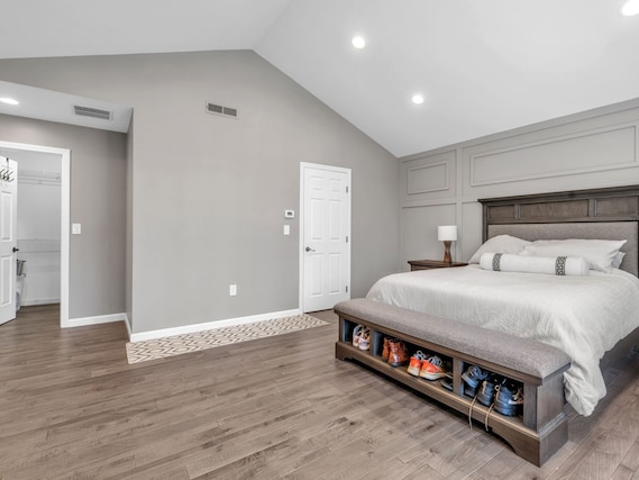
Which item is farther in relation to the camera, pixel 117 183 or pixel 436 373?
pixel 117 183

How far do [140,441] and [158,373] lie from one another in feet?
2.87

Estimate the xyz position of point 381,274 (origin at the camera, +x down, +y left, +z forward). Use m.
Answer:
(0.54, -0.97, 5.09)

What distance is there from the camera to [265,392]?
87.7 inches

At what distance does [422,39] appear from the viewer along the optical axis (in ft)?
10.1

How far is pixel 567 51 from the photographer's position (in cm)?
267

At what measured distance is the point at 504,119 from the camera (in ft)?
12.0

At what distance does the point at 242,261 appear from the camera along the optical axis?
3.89 metres

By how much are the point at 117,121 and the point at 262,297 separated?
253 cm

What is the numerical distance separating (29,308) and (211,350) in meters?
3.48

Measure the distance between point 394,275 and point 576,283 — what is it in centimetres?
128

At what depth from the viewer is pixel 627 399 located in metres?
2.02

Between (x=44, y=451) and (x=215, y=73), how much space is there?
11.5 feet

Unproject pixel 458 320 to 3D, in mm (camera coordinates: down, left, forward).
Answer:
(540, -932, 2168)

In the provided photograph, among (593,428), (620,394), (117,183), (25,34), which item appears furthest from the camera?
(117,183)

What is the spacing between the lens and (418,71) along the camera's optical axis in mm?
3442

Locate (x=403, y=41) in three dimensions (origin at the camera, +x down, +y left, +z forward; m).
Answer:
(-1.92, -0.82, 3.17)

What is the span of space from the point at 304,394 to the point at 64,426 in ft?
4.38

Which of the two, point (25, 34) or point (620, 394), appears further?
point (25, 34)

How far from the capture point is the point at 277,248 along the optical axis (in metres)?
4.14

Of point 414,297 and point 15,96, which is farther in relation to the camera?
point 15,96

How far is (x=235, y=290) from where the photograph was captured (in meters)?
3.84

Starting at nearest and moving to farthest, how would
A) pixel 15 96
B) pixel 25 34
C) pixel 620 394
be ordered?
pixel 620 394
pixel 25 34
pixel 15 96
